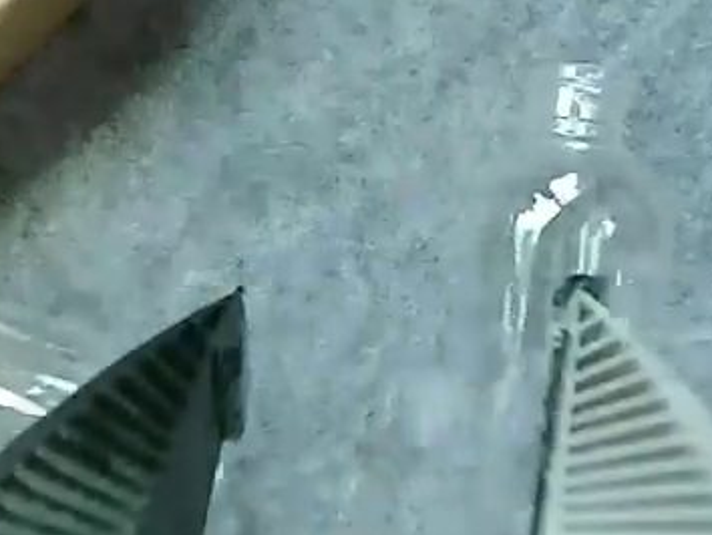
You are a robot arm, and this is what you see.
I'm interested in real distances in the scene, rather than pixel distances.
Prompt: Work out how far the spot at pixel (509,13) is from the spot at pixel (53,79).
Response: 4.2 inches.

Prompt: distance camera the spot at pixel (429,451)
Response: 8.7 inches.

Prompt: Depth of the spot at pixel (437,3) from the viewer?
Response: 8.1 inches.

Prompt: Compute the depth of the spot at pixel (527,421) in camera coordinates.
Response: 8.7 inches.

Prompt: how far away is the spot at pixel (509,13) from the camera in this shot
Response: 8.1 inches.

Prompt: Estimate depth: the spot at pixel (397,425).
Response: 8.7 inches.

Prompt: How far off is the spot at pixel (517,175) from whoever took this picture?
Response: 8.3 inches.

